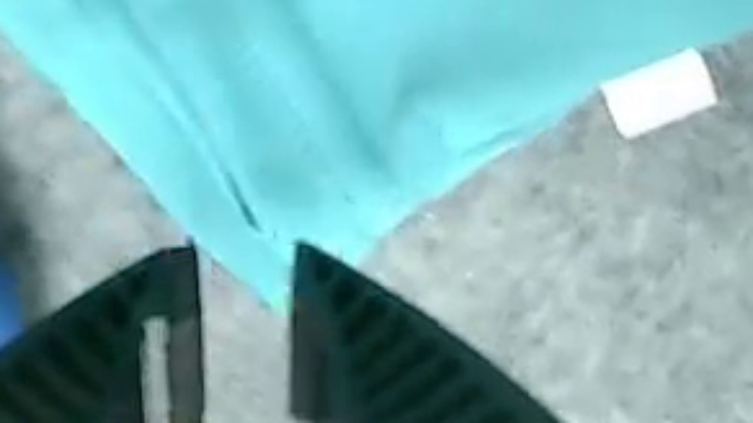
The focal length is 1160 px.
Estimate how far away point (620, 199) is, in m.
0.183
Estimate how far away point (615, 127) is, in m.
0.178
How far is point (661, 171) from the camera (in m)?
0.182
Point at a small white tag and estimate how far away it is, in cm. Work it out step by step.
Location: (658, 94)
Edges: (612, 114), (710, 74)
Apparent size = sqrt((710 - 612)^2 + (114 - 74)^2) = 106 px
True size: about 1.6 cm
Depth = focal length * true size / apparent size = 1160 * 1.6 / 106 = 17.5 cm
